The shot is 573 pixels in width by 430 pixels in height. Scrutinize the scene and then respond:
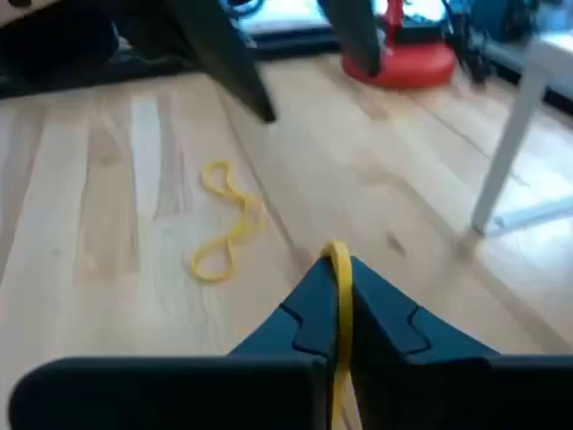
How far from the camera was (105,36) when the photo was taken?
0.15 meters

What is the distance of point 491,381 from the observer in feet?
0.12

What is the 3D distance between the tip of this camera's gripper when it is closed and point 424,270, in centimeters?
16.6

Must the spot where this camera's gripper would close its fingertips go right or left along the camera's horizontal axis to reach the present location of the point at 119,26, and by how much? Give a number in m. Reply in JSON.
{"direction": "left", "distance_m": 0.072}

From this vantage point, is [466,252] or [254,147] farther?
[254,147]

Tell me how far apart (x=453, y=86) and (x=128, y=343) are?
44.4 cm

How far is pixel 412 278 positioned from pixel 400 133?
0.19 m

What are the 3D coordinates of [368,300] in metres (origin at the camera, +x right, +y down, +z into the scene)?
(0.017, 0.017, 0.078)

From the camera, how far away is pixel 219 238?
28.5cm

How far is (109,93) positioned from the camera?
471mm

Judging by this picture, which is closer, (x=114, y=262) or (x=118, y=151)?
(x=114, y=262)

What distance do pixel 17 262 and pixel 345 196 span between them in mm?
240

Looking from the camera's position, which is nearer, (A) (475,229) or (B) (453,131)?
(A) (475,229)

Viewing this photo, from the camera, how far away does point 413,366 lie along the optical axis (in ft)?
0.18

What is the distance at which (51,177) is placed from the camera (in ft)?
1.14

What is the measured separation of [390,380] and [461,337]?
0.01 metres

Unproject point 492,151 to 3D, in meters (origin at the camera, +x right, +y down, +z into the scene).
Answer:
(0.197, -0.061, 0.360)

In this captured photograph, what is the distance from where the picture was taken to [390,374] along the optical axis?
0.07m

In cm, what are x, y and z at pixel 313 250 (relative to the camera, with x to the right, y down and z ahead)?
(1.9, 2.5, 27.3)

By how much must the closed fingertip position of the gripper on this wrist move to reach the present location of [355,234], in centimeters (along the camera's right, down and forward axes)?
(3.4, -0.4, 17.4)

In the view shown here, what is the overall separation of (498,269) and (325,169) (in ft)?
0.53

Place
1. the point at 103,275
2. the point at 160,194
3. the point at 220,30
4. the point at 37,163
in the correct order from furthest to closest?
the point at 37,163
the point at 160,194
the point at 103,275
the point at 220,30

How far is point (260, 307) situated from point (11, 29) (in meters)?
0.18

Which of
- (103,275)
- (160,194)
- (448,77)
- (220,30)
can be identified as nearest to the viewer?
(220,30)

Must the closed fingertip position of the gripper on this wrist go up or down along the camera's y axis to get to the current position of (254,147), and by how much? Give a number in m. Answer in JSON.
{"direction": "up", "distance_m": 0.082}

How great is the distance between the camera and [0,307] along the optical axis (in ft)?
0.81

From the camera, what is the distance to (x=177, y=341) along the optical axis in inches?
8.84
